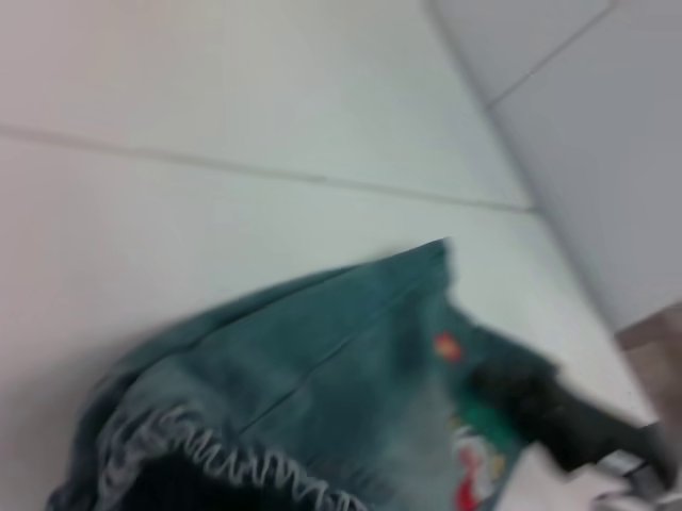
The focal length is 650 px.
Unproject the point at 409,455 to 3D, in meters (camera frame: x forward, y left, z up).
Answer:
(0.431, -0.050, -0.130)

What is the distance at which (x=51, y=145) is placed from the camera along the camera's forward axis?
0.400 meters

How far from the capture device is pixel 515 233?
2.679 feet

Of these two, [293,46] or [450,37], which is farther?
[450,37]

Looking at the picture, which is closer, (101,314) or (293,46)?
(101,314)

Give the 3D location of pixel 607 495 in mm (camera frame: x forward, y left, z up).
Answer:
(605, -253, -218)

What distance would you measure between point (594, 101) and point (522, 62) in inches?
5.03

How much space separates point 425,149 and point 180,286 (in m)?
0.441

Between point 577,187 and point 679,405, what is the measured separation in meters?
2.113

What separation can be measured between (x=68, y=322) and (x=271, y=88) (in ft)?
1.099

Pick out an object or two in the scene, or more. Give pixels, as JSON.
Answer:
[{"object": "ruffled elastic band", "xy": [214, 459]}]

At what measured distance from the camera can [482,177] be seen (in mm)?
841

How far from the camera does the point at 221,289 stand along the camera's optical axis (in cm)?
42.8

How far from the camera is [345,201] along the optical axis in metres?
0.590

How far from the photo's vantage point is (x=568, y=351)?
732 mm

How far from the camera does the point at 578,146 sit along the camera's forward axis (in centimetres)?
90.2

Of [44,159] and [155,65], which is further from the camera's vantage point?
[155,65]

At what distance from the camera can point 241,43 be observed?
614 mm
